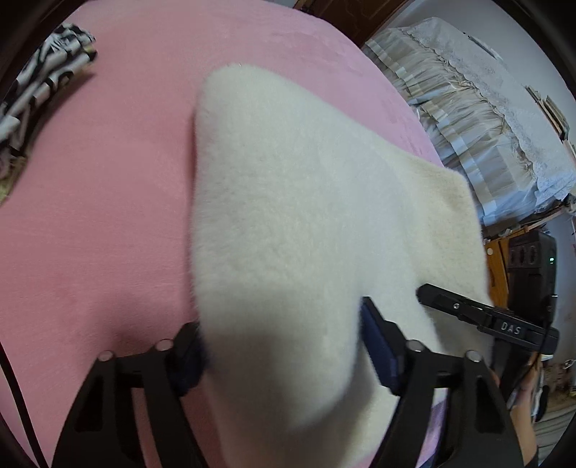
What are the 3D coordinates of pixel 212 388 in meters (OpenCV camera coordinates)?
(-0.034, 0.068, 0.084)

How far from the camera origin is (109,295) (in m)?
0.095

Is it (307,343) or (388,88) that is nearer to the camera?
(307,343)

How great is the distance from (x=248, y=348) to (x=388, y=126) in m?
0.424

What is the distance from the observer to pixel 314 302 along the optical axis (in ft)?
0.291

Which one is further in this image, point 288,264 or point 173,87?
point 173,87

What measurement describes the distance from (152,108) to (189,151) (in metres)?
0.067

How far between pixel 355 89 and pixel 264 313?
0.457 metres

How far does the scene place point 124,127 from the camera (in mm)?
127

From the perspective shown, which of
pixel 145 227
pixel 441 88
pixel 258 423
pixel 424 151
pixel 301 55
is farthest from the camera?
pixel 441 88

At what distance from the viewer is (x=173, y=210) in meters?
0.131

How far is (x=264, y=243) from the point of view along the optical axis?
9.1cm

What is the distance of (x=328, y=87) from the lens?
301 millimetres

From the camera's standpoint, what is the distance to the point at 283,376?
0.078m

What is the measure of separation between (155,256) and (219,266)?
0.183 ft

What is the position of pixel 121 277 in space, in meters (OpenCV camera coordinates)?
(-0.096, 0.019, 0.102)

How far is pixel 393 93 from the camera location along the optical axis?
478 mm
